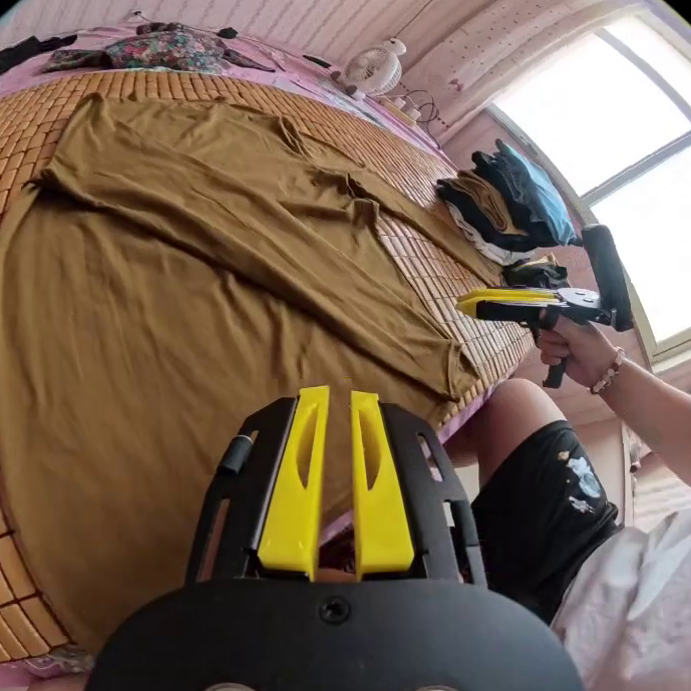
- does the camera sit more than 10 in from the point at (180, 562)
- no
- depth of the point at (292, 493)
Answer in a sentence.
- I'd say 2.8 in.
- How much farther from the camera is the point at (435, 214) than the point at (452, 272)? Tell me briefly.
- 4.5 in farther.
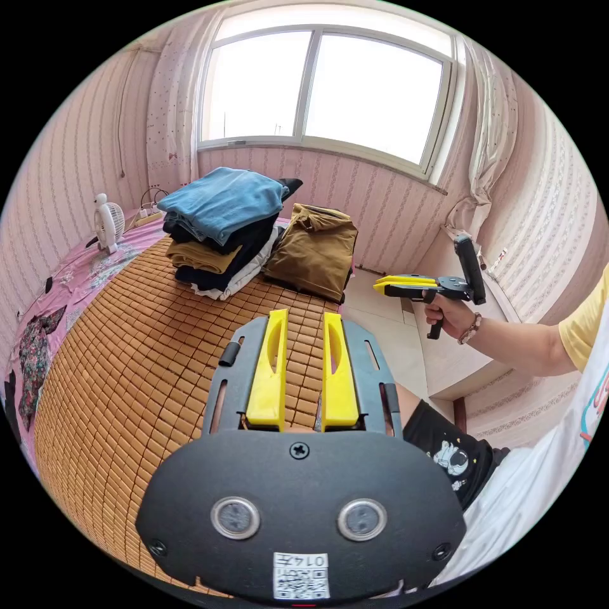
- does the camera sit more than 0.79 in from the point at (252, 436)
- yes
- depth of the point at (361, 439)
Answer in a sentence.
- I'd say 1.9 in.
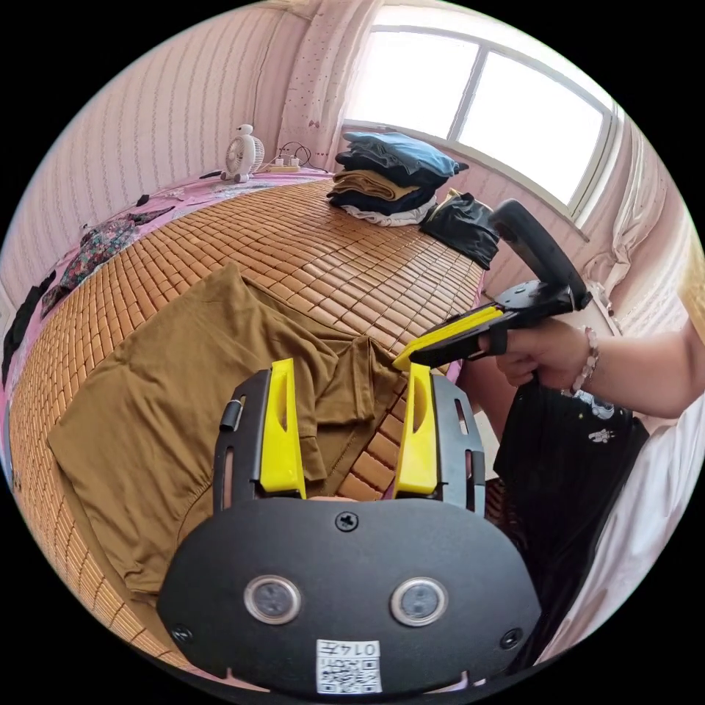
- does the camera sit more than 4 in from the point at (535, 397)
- yes
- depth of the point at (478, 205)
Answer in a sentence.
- I'd say 21.9 in.
